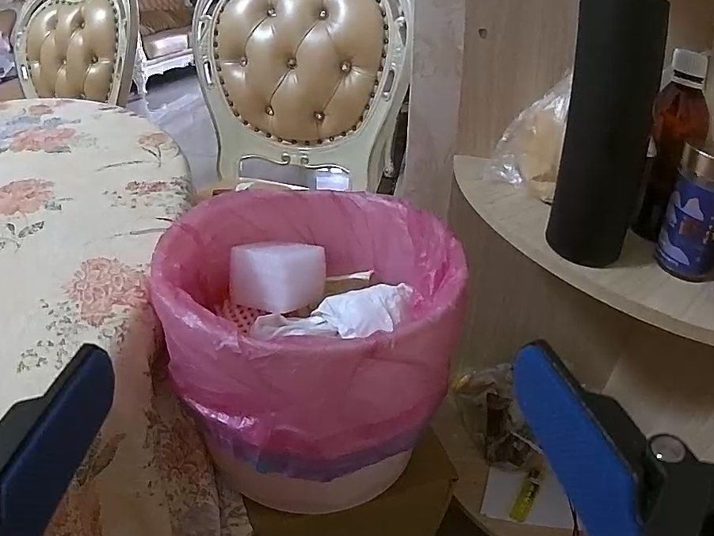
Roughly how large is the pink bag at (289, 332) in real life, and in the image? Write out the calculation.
True size ≈ 19.0 cm
Endpoints: (162, 322), (455, 346)
Apparent size = √((455 - 162)² + (346 - 322)²) = 294 px
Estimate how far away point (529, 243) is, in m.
0.352
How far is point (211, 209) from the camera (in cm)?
41.3
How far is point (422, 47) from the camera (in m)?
0.496
